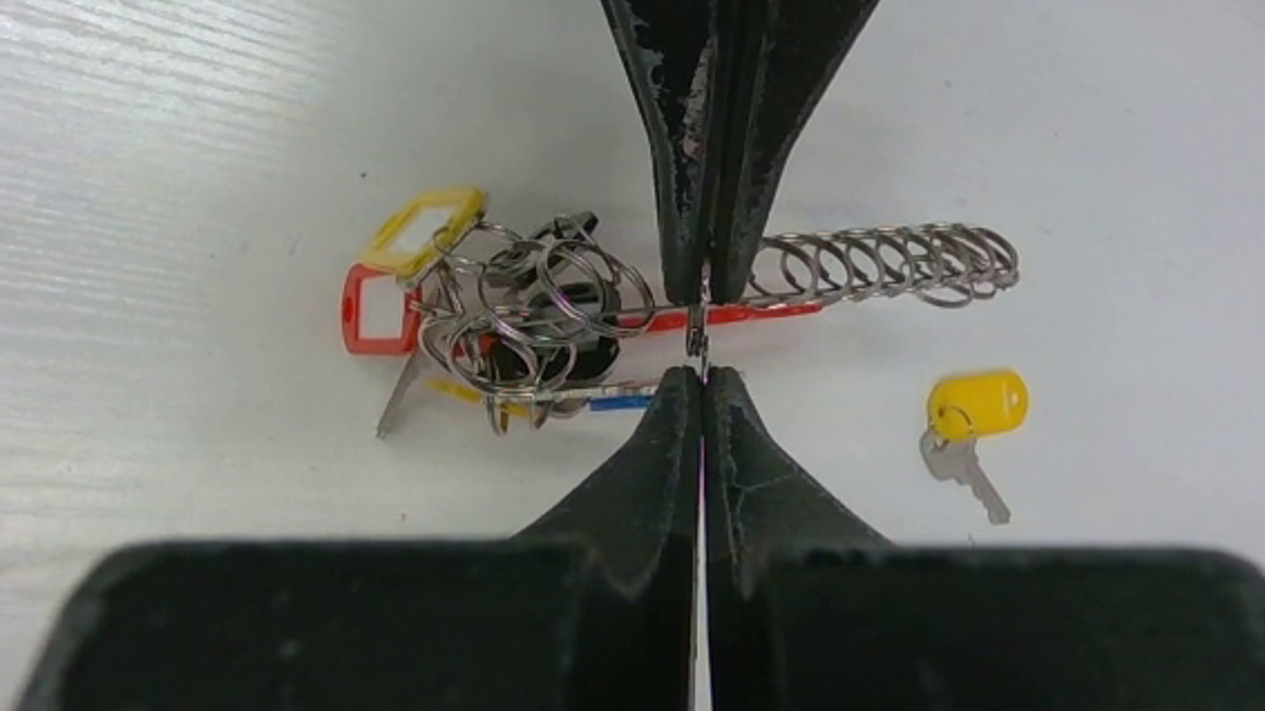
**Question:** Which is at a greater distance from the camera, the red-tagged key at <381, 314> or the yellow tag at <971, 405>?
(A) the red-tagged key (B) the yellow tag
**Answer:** B

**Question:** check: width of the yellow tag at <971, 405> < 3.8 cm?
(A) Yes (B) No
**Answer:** A

